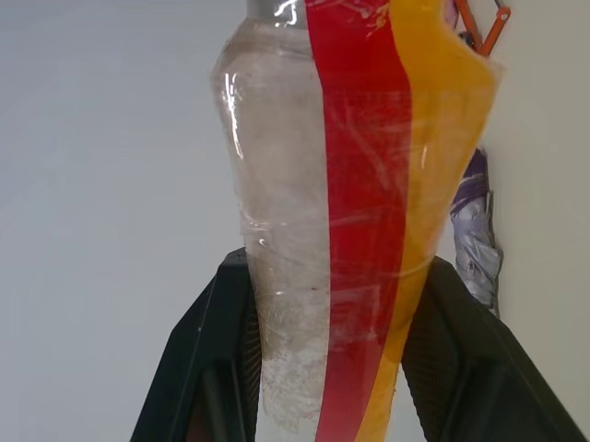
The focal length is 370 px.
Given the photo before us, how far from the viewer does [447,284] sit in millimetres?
68

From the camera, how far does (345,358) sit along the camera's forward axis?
0.249ft

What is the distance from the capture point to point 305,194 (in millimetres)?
63

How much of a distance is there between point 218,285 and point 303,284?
16mm

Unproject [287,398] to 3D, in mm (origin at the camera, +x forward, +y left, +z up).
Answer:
(88, 3, -42)

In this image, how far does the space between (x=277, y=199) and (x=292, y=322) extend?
0.03m

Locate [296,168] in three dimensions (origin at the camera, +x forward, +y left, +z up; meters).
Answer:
(0.062, 0.000, 0.010)

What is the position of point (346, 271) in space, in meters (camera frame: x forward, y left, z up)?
(0.066, -0.009, -0.008)

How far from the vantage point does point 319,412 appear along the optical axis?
87mm

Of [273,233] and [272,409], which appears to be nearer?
[273,233]

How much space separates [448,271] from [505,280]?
0.41 m

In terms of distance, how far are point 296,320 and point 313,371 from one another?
16 millimetres

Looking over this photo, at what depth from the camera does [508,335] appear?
6.5cm

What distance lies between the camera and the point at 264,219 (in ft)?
0.21

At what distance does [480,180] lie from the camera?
0.46 m

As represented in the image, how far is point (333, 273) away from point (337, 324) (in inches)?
0.46

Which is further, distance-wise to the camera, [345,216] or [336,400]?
[336,400]

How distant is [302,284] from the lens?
6.8 cm

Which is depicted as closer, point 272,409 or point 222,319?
point 222,319

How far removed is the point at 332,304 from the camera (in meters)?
0.07
